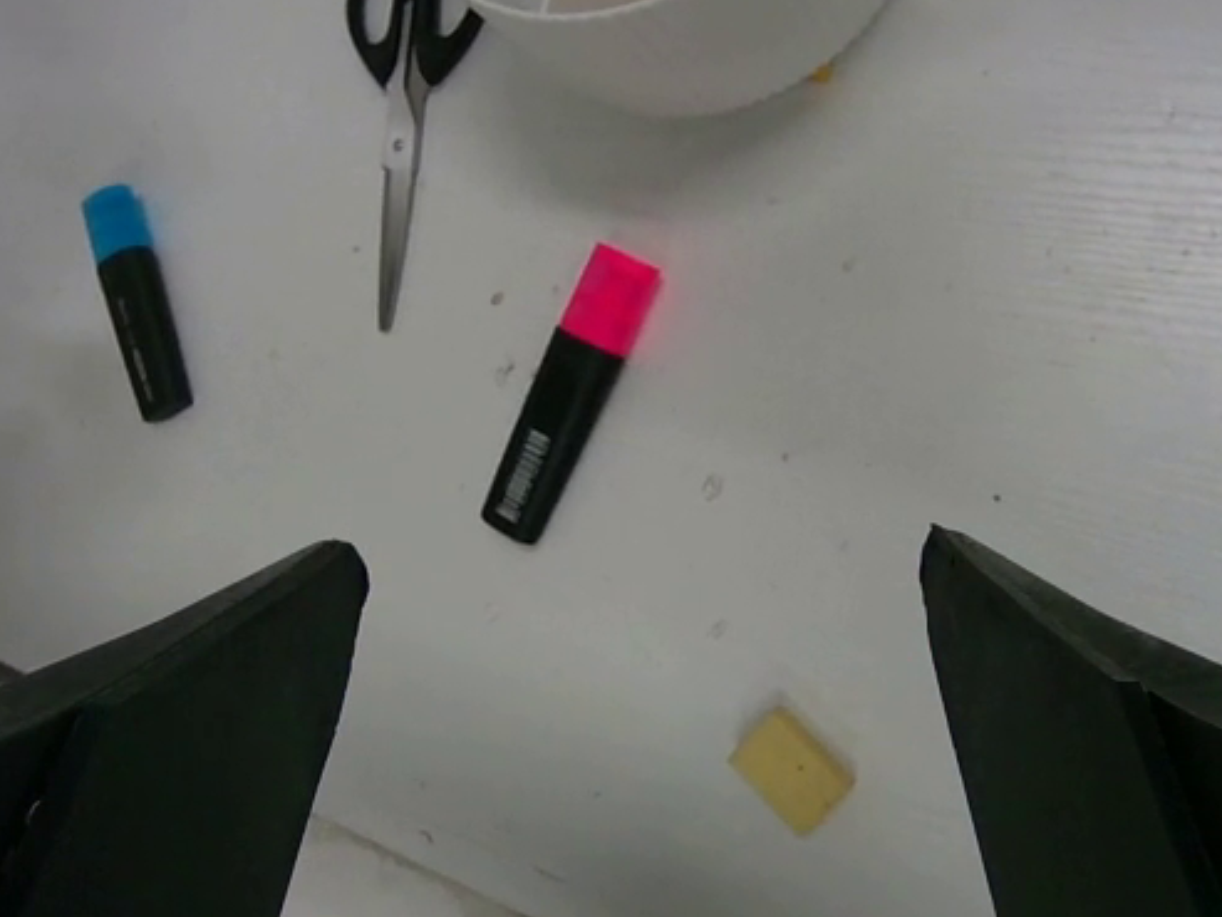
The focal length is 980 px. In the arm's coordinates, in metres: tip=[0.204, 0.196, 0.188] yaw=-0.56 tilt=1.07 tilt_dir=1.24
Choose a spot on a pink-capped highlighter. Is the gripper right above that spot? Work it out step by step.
Pink-capped highlighter: at (596, 338)
Where the gripper would land: (865, 564)
Error right in the image ≈ -0.082 m
Error up in the image ≈ 0.075 m
Image right, in the arm's axes = (cos(yaw), sin(yaw)) = (cos(-0.56), sin(-0.56)) = (0.847, -0.531)
Image up, in the arm's axes = (-sin(yaw), cos(yaw)) = (0.531, 0.847)
Move = error right × image right + error up × image up = -0.082 × (0.847, -0.531) + 0.075 × (0.531, 0.847) = (-0.030, 0.107) m
Goal = tip + move = (0.204, 0.196) + (-0.030, 0.107) = (0.174, 0.303) m
Distance to move = √((-0.030)² + 0.107²) = 0.111 m
Lined up (within 0.02 m)? 0.111 ≥ 0.02, so no
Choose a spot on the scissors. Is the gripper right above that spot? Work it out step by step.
Scissors: at (430, 53)
Where the gripper would land: (865, 564)
Error right in the image ≈ -0.154 m
Error up in the image ≈ 0.194 m
Image right, in the arm's axes = (cos(yaw), sin(yaw)) = (cos(-0.56), sin(-0.56)) = (0.847, -0.531)
Image up, in the arm's axes = (-sin(yaw), cos(yaw)) = (0.531, 0.847)
Move = error right × image right + error up × image up = -0.154 × (0.847, -0.531) + 0.194 × (0.531, 0.847) = (-0.027, 0.246) m
Goal = tip + move = (0.204, 0.196) + (-0.027, 0.246) = (0.177, 0.442) m
Distance to move = √((-0.027)² + 0.246²) = 0.247 m
Lined up (within 0.02 m)? 0.247 ≥ 0.02, so no
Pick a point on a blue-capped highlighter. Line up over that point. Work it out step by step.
Blue-capped highlighter: at (115, 214)
Where the gripper would land: (865, 564)
Error right in the image ≈ -0.311 m
Error up in the image ≈ 0.153 m
Image right, in the arm's axes = (cos(yaw), sin(yaw)) = (cos(-0.56), sin(-0.56)) = (0.847, -0.531)
Image up, in the arm's axes = (-sin(yaw), cos(yaw)) = (0.531, 0.847)
Move = error right × image right + error up × image up = -0.311 × (0.847, -0.531) + 0.153 × (0.531, 0.847) = (-0.182, 0.295) m
Goal = tip + move = (0.204, 0.196) + (-0.182, 0.295) = (0.022, 0.491) m
Distance to move = √((-0.182)² + 0.295²) = 0.347 m
Lined up before the move (within 0.02 m)? 0.347 ≥ 0.02, so no
